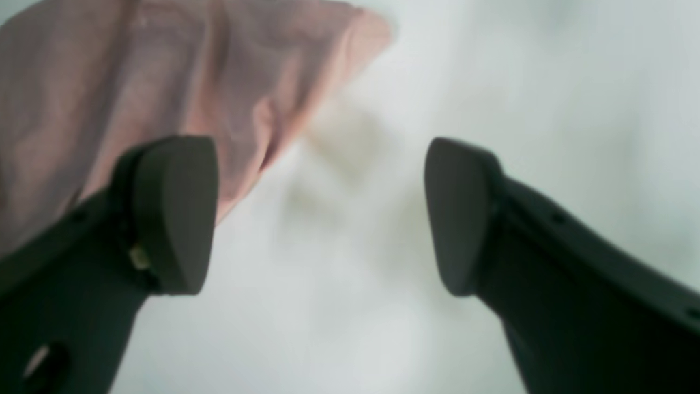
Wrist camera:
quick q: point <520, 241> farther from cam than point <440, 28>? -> nope
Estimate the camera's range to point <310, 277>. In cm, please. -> 16.6 centimetres
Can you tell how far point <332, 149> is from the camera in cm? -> 18.2 centimetres
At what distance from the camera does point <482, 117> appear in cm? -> 16.9 centimetres
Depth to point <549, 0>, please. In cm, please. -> 17.8 centimetres
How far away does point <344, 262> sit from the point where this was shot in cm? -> 16.5 centimetres
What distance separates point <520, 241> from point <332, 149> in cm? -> 12.1 centimetres
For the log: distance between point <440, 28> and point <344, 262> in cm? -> 12.4 centimetres
